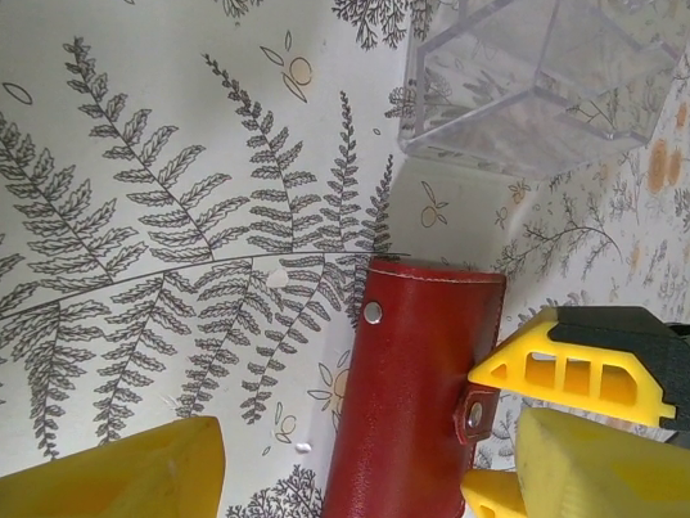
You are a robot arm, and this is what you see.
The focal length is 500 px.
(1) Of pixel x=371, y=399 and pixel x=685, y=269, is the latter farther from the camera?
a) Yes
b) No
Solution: a) Yes
